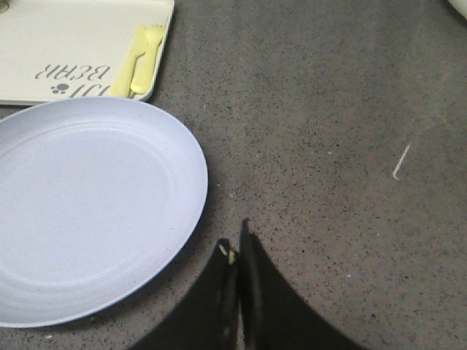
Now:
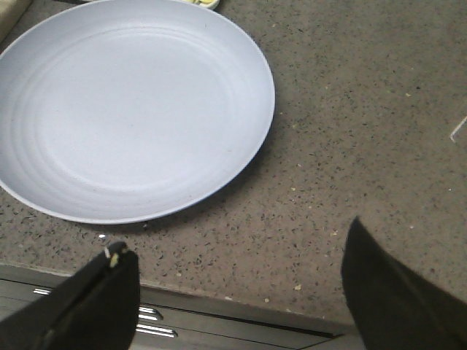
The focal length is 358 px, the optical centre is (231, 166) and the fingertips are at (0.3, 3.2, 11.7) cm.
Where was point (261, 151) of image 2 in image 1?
[203, 224]
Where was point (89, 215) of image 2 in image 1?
[32, 318]
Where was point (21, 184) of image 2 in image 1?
out of view
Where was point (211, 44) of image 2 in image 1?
[146, 131]
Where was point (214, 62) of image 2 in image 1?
[151, 146]
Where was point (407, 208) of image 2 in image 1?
[342, 258]
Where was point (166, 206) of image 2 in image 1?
[111, 296]
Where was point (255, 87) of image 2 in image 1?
[190, 165]
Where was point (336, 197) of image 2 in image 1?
[277, 258]
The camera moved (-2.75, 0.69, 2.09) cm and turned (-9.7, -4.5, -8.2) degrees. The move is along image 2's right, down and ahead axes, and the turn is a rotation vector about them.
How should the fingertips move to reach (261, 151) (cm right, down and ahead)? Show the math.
Same point in image 1: (203, 224)
Lens distortion: small
Without the rotation = (203, 224) rotated by (9.7, 4.5, 8.2) degrees = (228, 160)
Shift in x = 228 − 261 = -33 px
Pixels from centre = 228 − 231 = -3 px
Depth = (focal length × move right − pixels from centre × move ahead) / shift = (358 × (-2.75) − (-3) × 2.09) / (-33) = (-984.5 − (-6.27)) / (-33) = -978.23 / (-33) = 29.6 cm
Right of the camera = (x − centre x) × depth / focal length = (261 − 231) × 29.6 / 358 = 2.5 cm
Down from the camera = (y − centre y) × depth / focal length = (151 − 166) × 29.6 / 358 = -1.2 cm
From the fingertips = (right, down, depth) − fingertips = (2.5, -1.2, 29.6) − (0.3, 3.2, 11.7) = (2.2, -4.4, 17.9) cm
Between the fingers? no
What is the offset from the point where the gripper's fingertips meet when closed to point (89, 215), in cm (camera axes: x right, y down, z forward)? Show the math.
Same point in image 1: (32, 318)
Lens distortion: small
Without the rotation = (32, 318) rotated by (9.7, 4.5, 8.2) degrees = (62, 222)
Shift in x = 62 − 89 = -27 px
Pixels from centre = 62 − 231 = -169 px
Depth = (focal length × move right − pixels from centre × move ahead) / shift = (358 × (-2.75) − (-169) × 2.09) / (-27) = (-984.5 − (-353.21)) / (-27) = -631.29 / (-27) = 23.4 cm
Right of the camera = (x − centre x) × depth / focal length = (89 − 231) × 23.4 / 358 = -9.3 cm
Down from the camera = (y − centre y) × depth / focal length = (215 − 166) × 23.4 / 358 = 3.2 cm
From the fingertips = (right, down, depth) − fingertips = (-9.3, 3.2, 23.4) − (0.3, 3.2, 11.7) = (-9.6, 0.0, 11.7) cm
Between the fingers? no
